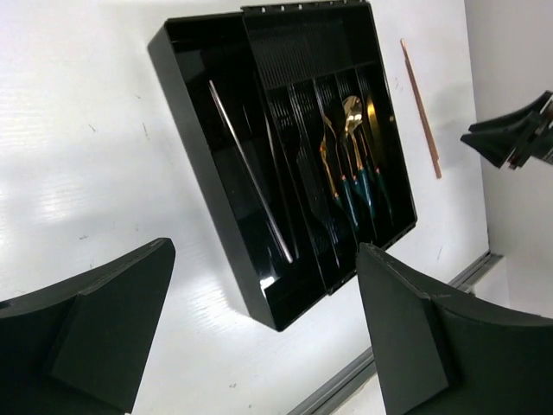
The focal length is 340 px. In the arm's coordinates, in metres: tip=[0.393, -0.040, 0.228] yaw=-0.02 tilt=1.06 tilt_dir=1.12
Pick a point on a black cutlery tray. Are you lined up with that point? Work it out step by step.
Black cutlery tray: pixel (282, 64)
Where the gripper would land, going straight down: (135, 233)
Offset right in the picture ≈ 0.167 m
Offset up in the picture ≈ 0.205 m
Picture right, in the arm's axes = (cos(yaw), sin(yaw)) = (cos(-0.02), sin(-0.02)) = (1.000, -0.020)
Picture up, in the arm's axes = (-sin(yaw), cos(yaw)) = (0.020, 1.000)
Move = offset right * picture right + offset up * picture up = 0.167 * (1.000, -0.020) + 0.205 * (0.020, 1.000) = (0.171, 0.202) m
Target = tip + move = (0.393, -0.040) + (0.171, 0.202) = (0.564, 0.162) m
Length of the move = sqrt(0.171^2 + 0.202^2) = 0.265 m
Lined up (within 0.02 m)? 0.265 >= 0.02, so no
